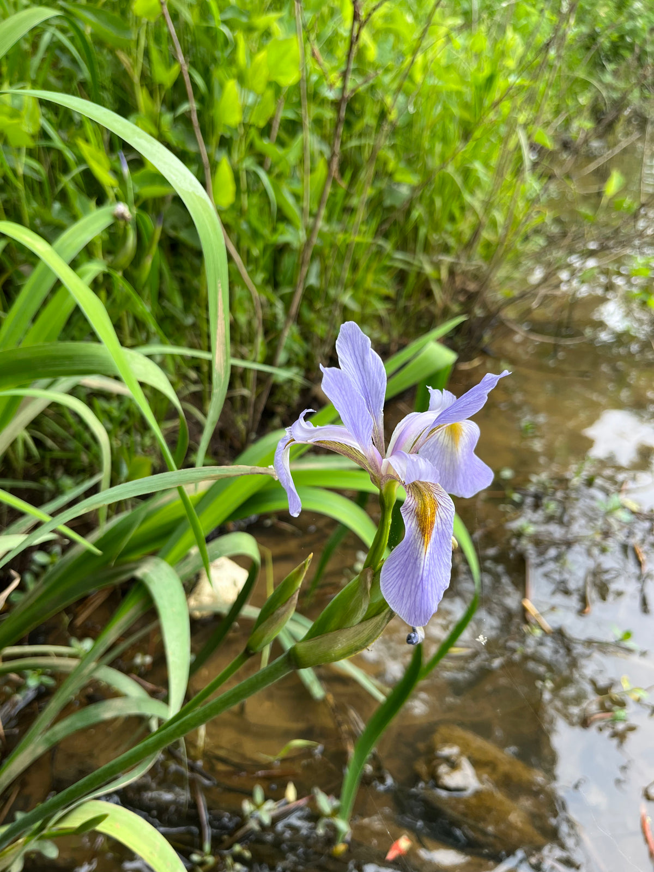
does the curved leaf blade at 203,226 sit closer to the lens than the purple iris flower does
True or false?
false
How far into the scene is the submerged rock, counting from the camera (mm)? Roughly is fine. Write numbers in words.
five hundred sixty millimetres
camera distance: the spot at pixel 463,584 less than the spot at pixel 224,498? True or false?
false
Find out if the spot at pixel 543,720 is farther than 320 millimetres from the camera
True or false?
true
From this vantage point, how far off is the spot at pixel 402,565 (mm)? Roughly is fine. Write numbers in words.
two hundred sixty-two millimetres
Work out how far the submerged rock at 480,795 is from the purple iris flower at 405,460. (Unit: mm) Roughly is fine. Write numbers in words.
three hundred ninety-seven millimetres
